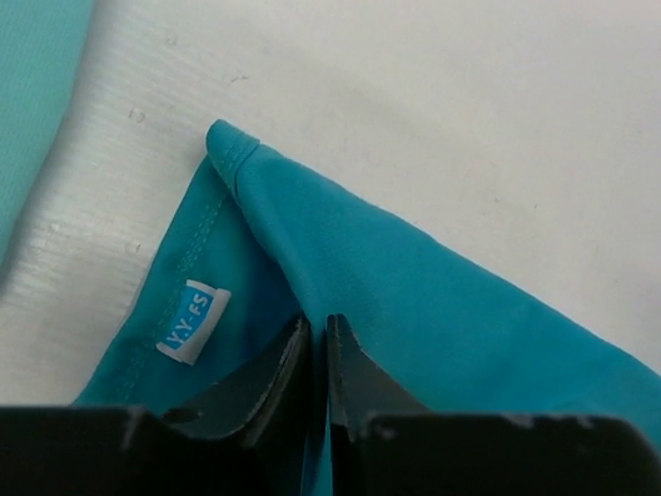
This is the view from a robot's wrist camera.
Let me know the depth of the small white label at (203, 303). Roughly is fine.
approximately 0.16 meters
